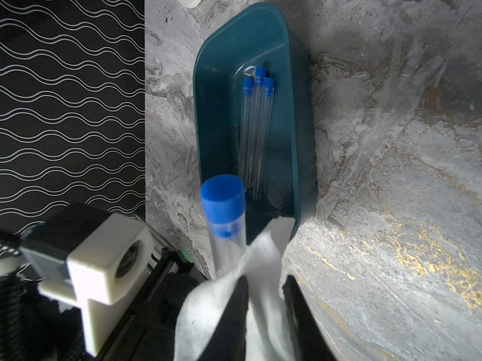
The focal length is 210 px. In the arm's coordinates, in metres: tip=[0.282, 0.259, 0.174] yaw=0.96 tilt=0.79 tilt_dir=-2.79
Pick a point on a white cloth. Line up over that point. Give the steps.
White cloth: pixel (261, 278)
Spot straight below the gripper: (368, 215)
Error right in the picture ≈ 0.003 m
Error up in the picture ≈ 0.010 m (measured parallel to the ground, though from here the point appears below the landing spot)
Picture right, in the arm's axes = (cos(yaw), sin(yaw)) = (cos(0.96), sin(0.96)) = (0.574, 0.819)
Picture up, in the arm's axes = (-sin(yaw), cos(yaw)) = (-0.819, 0.574)
Move = error right * picture right + error up * picture up = 0.003 * (0.574, 0.819) + 0.010 * (-0.819, 0.574) = (-0.006, 0.008) m
Target = tip + move = (0.282, 0.259) + (-0.006, 0.008) = (0.276, 0.267) m
Distance to move = sqrt((-0.006)^2 + 0.008^2) = 0.010 m
Already lined up (within 0.02 m)? 0.010 < 0.02, so yes
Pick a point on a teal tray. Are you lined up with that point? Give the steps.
Teal tray: pixel (245, 37)
Spot straight below the gripper: (368, 215)
Error right in the picture ≈ -0.135 m
Error up in the picture ≈ 0.197 m
Picture right, in the arm's axes = (cos(yaw), sin(yaw)) = (cos(0.96), sin(0.96)) = (0.574, 0.819)
Picture up, in the arm's axes = (-sin(yaw), cos(yaw)) = (-0.819, 0.574)
Move = error right * picture right + error up * picture up = -0.135 * (0.574, 0.819) + 0.197 * (-0.819, 0.574) = (-0.239, 0.003) m
Target = tip + move = (0.282, 0.259) + (-0.239, 0.003) = (0.043, 0.262) m
Distance to move = sqrt((-0.239)^2 + 0.003^2) = 0.239 m
Lined up (within 0.02 m)? 0.239 >= 0.02, so no
